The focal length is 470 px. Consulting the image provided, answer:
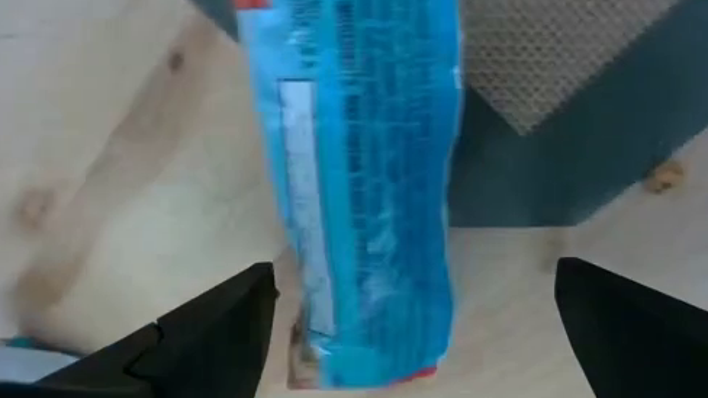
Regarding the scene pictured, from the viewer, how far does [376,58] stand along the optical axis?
0.067m

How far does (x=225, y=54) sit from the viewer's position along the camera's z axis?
99mm

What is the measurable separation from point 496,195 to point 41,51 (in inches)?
4.17

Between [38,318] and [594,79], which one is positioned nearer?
[594,79]

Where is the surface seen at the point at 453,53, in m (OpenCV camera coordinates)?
(0.015, -0.022, 0.070)

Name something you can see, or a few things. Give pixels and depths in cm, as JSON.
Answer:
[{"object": "blue bar", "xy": [359, 144], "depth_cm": 7.3}]

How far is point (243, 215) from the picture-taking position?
11.7 centimetres

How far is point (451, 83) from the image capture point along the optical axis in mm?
71

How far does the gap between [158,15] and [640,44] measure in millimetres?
96

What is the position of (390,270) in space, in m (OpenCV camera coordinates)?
(0.007, 0.013, 0.084)

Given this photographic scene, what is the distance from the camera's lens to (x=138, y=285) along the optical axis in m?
0.132

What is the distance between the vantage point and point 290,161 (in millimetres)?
76

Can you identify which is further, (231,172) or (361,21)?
(231,172)

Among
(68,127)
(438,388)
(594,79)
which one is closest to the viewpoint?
(594,79)

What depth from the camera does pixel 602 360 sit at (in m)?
0.087

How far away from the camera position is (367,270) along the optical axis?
0.274ft

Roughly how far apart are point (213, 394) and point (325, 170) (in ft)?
0.130

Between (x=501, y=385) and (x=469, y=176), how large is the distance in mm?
67
